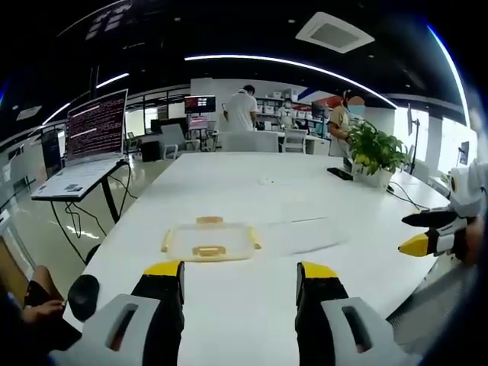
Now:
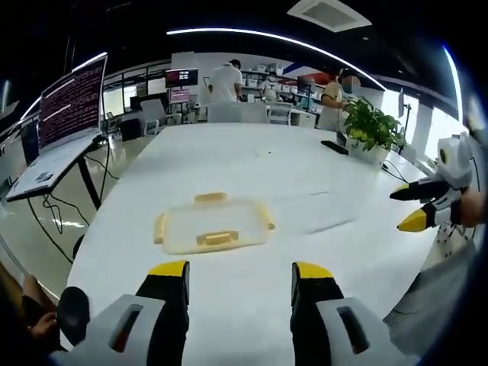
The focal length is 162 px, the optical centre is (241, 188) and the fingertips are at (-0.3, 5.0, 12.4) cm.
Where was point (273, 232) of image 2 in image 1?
[259, 251]
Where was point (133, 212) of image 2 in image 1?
[146, 227]
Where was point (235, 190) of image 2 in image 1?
[234, 214]
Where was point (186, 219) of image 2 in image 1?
[188, 236]
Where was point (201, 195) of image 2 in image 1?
[203, 217]
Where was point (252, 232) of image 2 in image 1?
[239, 249]
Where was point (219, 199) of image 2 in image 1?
[216, 222]
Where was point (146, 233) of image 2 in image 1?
[155, 243]
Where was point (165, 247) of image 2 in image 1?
[168, 255]
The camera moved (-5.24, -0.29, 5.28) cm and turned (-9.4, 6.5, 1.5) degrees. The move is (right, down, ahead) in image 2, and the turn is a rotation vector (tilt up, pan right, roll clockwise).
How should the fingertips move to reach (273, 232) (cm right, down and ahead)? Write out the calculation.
Same point in image 1: (259, 251)
Lens distortion: small
With the camera's turn undone = (259, 251) rotated by (9.4, -6.5, -1.5) degrees = (241, 221)
Disparity in x = 241 - 273 = -32 px
Pixels from centre = 241 - 241 = 0 px
Depth = (focal length × move right - pixels from centre × move ahead) / disparity = (162 × (-5.24) - 0 × 5.28) / (-32) = (-848.88 - 0) / (-32) = -848.88 / (-32) = 26.5 cm
Right of the camera ≈ 5.4 cm
Down from the camera ≈ 7.6 cm
Offset = (right, down, depth) - fingertips = (5.4, 7.6, 26.5) - (-0.3, 5.0, 12.4) = (5.7, 2.6, 14.1) cm
Would closing now pinch that exact spot? no
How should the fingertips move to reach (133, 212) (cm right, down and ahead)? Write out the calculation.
Same point in image 1: (146, 227)
Lens distortion: too large to triangulate
Estimated depth ≈ 27.7 cm
Right of the camera ≈ -22.2 cm
Down from the camera ≈ 4.9 cm
Offset = (right, down, depth) - fingertips = (-22.2, 4.9, 27.7) - (-0.3, 5.0, 12.4) = (-21.9, -0.1, 15.3) cm
Would closing now pinch that exact spot? no
